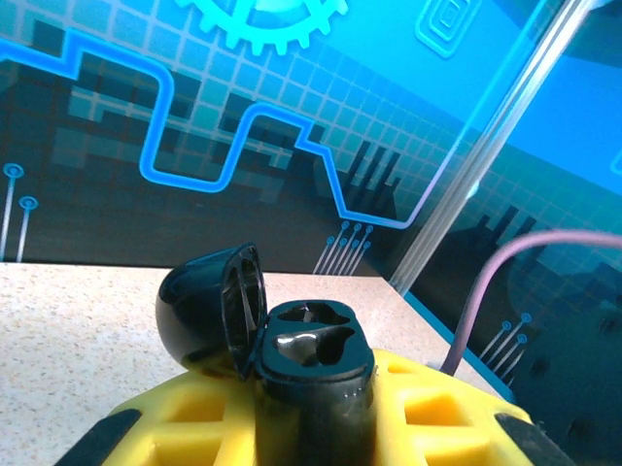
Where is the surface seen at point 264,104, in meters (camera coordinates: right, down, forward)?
(-0.066, -0.185, 0.545)

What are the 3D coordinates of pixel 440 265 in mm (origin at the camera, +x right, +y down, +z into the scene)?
(313, 80, 910)

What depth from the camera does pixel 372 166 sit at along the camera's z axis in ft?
2.37

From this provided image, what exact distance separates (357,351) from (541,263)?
2.640ft

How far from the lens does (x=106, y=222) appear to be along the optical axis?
20.39 inches

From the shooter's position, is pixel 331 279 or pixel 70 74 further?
pixel 331 279

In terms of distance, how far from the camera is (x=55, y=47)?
39.2cm

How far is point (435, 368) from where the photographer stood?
0.69 m

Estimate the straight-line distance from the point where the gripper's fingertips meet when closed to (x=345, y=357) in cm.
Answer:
2.9

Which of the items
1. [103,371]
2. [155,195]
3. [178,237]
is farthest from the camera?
[178,237]

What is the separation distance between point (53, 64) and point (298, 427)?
483 mm

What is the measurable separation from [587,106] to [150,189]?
0.79m

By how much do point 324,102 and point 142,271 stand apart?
15.05 inches

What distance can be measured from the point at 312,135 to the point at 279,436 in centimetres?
58.6

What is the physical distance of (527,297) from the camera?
75.3 centimetres

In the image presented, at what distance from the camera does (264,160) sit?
59.6 centimetres

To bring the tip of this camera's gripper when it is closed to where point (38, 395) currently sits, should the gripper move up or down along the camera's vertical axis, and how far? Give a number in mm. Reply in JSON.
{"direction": "down", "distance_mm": 119}

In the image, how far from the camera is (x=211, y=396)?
0.07m

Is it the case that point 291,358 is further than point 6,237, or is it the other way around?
point 6,237

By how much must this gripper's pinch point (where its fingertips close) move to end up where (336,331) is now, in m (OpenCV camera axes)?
(0.004, -0.014, -0.016)

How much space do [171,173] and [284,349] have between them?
507 millimetres

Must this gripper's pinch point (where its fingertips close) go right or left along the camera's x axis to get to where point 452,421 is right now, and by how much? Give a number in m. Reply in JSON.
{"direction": "right", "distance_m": 0.023}

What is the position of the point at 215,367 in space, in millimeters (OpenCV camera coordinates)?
(-17, 24, 67)

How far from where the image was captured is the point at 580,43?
72.7 cm

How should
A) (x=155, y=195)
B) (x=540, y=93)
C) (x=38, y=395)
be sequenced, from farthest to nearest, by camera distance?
(x=540, y=93), (x=155, y=195), (x=38, y=395)

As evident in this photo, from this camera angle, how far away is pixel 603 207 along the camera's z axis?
67.1 centimetres

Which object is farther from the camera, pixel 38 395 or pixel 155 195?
pixel 155 195
